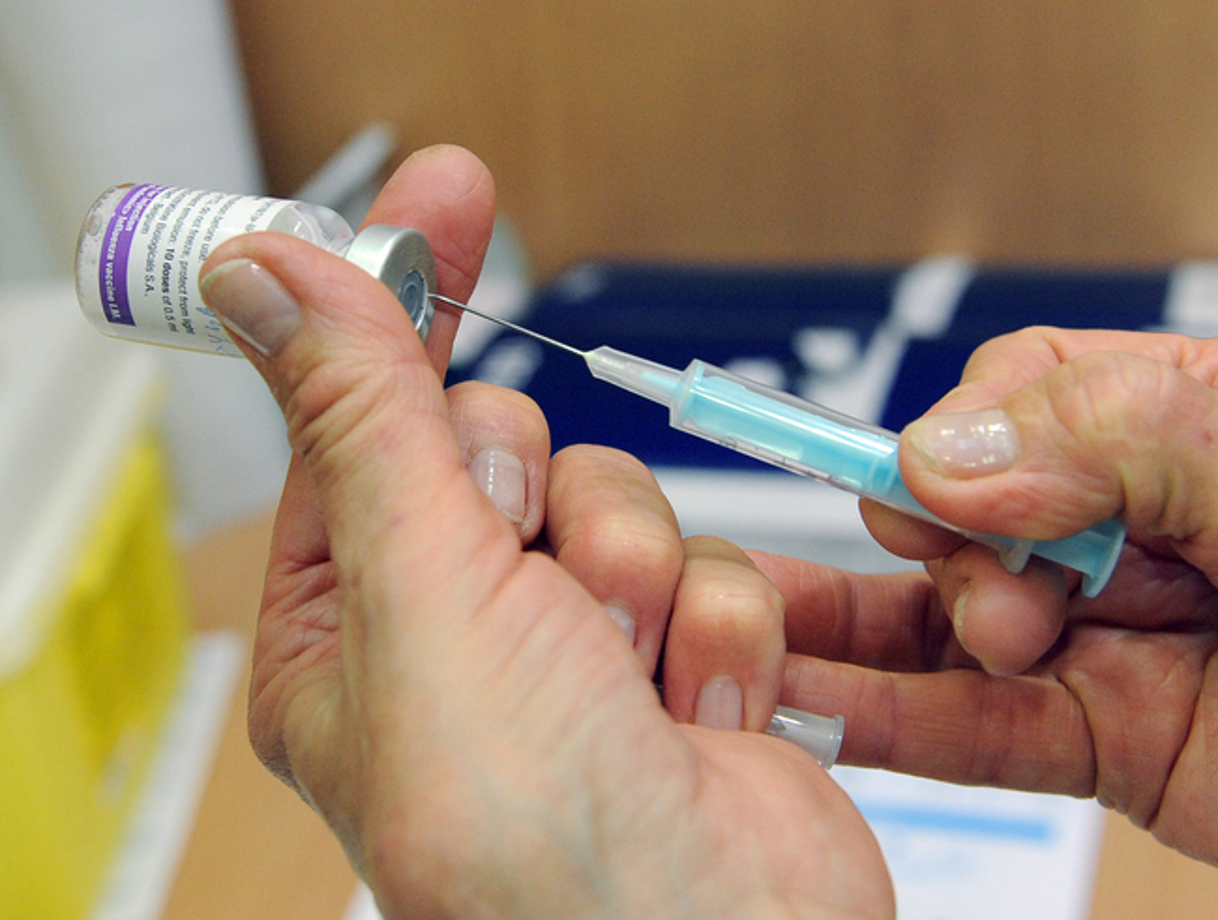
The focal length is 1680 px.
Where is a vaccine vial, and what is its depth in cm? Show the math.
Position in the image: (186, 231)
Opposite edges: (77, 265), (430, 253)
Size in pixels = √((430 - 77)² + (265 - 253)²) = 353 px
Actual size ≈ 4.3 cm
Depth = focal length × actual size / size in pixels = 1680 × 4.3 / 353 = 20.5 cm
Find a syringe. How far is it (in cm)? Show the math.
Position in the image: (817, 446)
Opposite edges: (430, 295), (1115, 564)
Size in pixels = √((1115 - 430)² + (564 - 295)²) = 736 px
Actual size ≈ 9.4 cm
Depth = focal length × actual size / size in pixels = 1680 × 9.4 / 736 = 21.5 cm
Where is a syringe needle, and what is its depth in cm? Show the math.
Position in the image: (508, 325)
Opposite edges: (428, 295), (587, 356)
Size in pixels = √((587 - 428)² + (356 - 295)²) = 170 px
Actual size ≈ 2.3 cm
Depth = focal length × actual size / size in pixels = 1680 × 2.3 / 170 = 22.7 cm
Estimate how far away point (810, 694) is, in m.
0.247
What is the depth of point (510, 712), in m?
0.184
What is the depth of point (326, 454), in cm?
19.4
